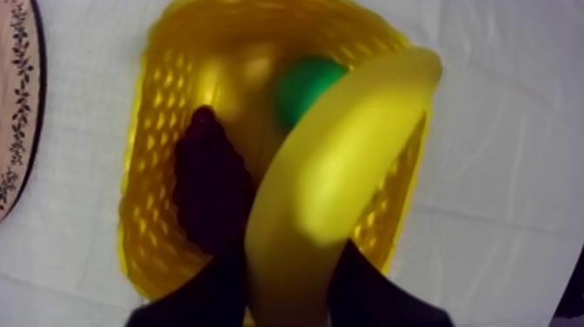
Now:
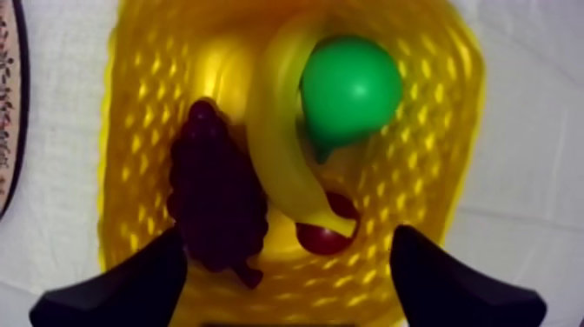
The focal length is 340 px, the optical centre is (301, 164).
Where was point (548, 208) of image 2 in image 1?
[508, 210]
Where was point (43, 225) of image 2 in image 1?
[50, 218]
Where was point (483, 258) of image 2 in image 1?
[447, 254]
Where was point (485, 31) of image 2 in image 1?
[445, 53]
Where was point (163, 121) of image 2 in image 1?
[170, 125]
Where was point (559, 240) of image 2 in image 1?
[520, 240]
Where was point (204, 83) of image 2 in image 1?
[203, 95]
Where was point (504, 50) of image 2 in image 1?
[462, 69]
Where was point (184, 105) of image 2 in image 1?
[187, 112]
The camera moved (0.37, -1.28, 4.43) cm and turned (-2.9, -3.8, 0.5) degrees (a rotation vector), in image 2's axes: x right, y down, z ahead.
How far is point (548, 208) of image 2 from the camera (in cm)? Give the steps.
In image 1: (508, 210)
Lens distortion: too large to triangulate
Depth: about 31.8 cm
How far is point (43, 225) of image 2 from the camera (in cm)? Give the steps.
In image 1: (50, 218)
Lens distortion: too large to triangulate
Depth: about 22.7 cm
